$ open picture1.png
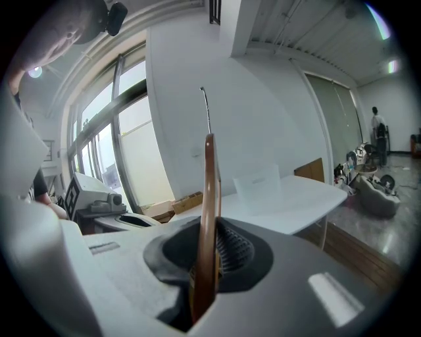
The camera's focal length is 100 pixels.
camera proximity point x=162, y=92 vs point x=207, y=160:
Point x=207, y=160
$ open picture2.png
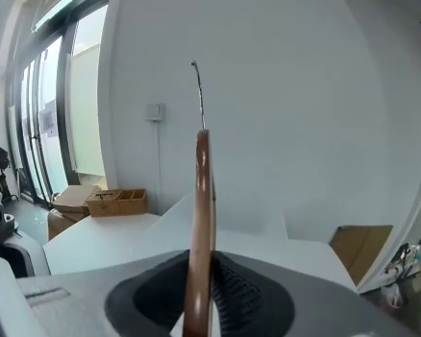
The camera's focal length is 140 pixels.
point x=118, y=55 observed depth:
59.4 cm
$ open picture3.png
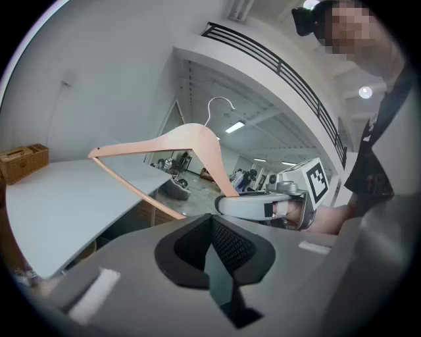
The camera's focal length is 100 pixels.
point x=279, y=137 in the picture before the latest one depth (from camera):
61.1 cm
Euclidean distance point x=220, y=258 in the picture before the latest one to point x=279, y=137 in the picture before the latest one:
63.5 cm
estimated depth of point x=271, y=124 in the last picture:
238.5 cm
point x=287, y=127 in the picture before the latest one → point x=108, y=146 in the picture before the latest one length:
93.0 cm
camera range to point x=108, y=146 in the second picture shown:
72.3 cm
